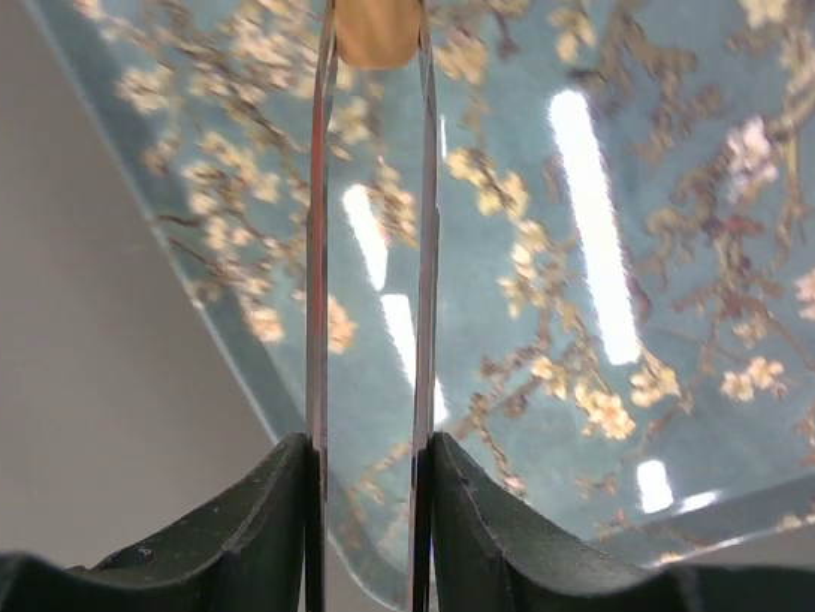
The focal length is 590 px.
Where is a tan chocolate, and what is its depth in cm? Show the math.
Location: (377, 30)
Endpoints: (337, 35), (419, 35)
Size in the image = 419 - 337 = 82 px
Physical size ≈ 2.1 cm
Depth = focal length * physical size / size in the image = 590 * 2.1 / 82 = 15.1 cm
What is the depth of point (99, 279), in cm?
25.8
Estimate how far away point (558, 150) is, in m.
0.22
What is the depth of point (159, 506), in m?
0.30
